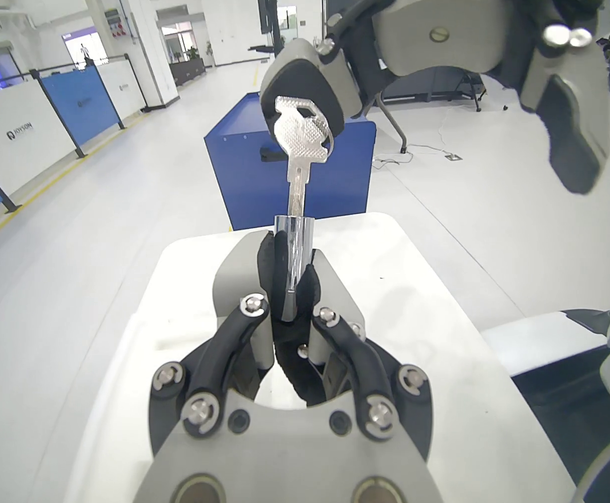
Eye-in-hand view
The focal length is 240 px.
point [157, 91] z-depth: 488 cm
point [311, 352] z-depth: 9 cm
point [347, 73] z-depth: 13 cm
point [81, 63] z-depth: 328 cm
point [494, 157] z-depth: 228 cm
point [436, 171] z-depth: 213 cm
